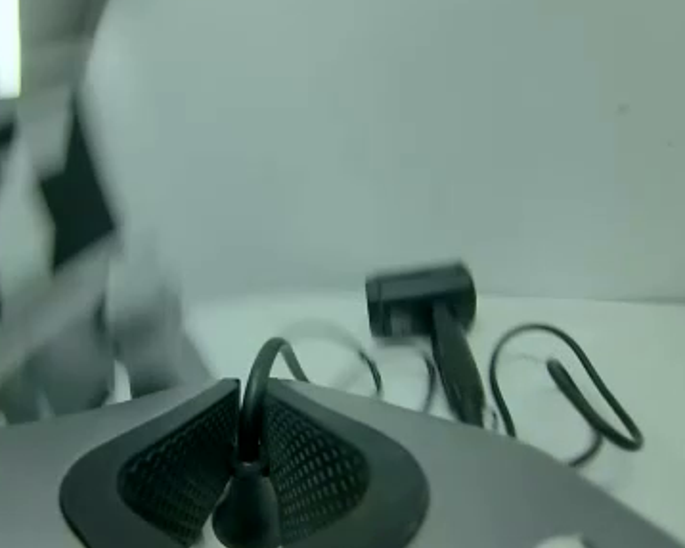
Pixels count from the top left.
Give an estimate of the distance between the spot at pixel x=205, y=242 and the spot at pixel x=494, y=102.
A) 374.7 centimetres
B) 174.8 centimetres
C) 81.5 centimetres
C
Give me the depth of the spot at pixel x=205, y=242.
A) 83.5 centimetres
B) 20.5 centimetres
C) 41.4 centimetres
A
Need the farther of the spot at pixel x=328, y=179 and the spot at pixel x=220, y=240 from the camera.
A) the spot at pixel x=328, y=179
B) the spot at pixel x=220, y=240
B
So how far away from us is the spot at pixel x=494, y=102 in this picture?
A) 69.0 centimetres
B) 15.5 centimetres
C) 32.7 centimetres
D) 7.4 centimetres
C
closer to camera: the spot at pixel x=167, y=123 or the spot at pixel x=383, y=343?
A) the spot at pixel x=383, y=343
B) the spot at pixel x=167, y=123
A
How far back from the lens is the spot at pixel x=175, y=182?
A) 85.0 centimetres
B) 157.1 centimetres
A
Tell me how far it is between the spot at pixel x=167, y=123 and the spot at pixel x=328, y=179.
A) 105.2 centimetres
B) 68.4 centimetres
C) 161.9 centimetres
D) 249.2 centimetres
B
